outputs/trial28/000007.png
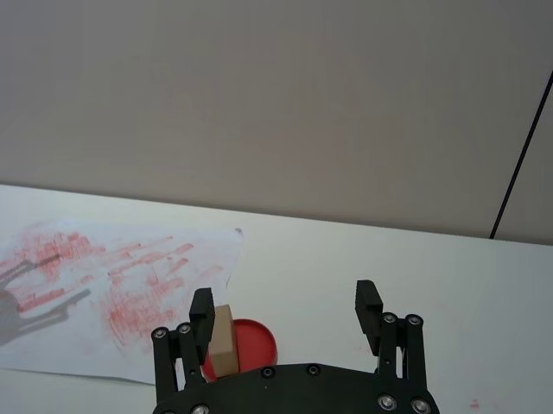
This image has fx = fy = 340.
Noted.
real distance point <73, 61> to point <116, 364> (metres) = 0.36
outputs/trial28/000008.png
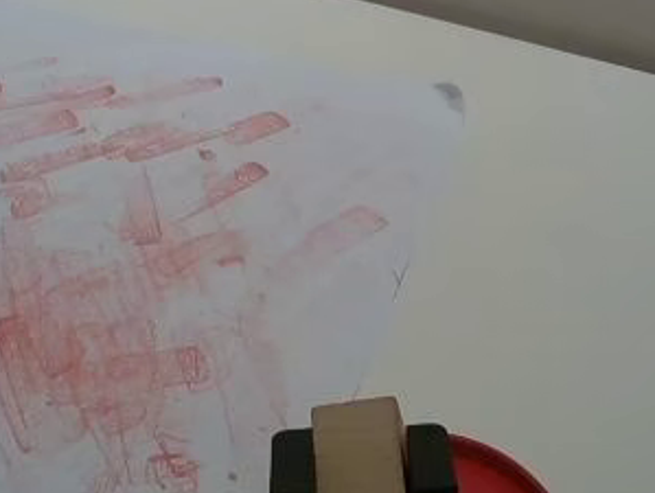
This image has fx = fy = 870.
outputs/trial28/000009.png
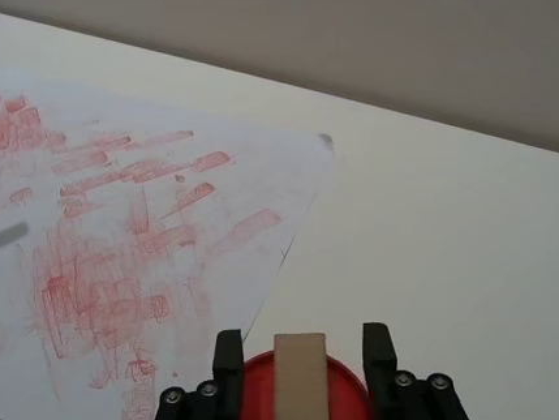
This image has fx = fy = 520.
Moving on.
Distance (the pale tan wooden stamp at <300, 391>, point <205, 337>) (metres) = 0.08
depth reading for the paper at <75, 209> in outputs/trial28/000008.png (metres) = 0.27
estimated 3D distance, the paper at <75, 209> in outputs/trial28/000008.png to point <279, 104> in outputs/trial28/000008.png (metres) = 0.08
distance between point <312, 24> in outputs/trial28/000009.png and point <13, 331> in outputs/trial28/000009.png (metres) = 0.24
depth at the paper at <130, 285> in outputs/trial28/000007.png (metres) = 0.36
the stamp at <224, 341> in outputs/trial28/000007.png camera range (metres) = 0.25
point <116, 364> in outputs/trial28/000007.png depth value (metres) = 0.29
